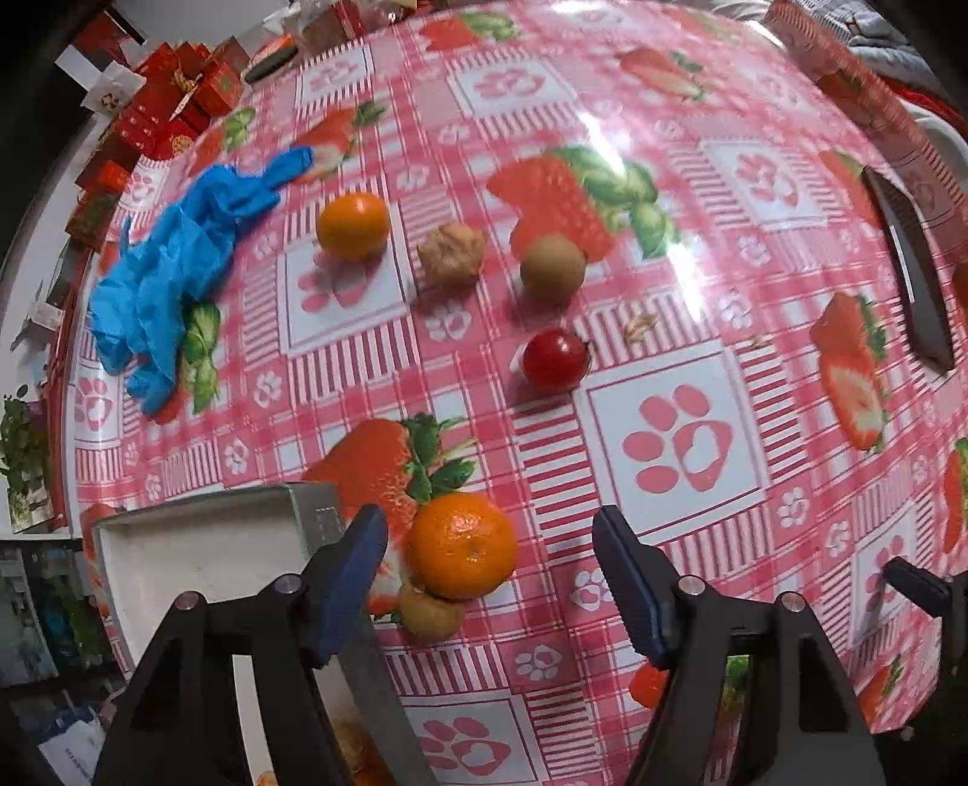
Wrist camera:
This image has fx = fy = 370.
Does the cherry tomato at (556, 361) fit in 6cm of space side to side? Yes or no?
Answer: Yes
